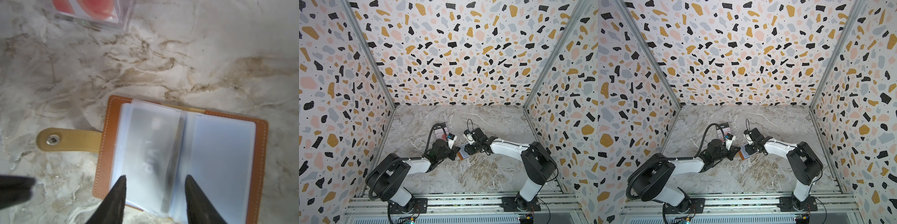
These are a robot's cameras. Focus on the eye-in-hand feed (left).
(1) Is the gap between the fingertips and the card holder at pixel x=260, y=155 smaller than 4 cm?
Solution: no
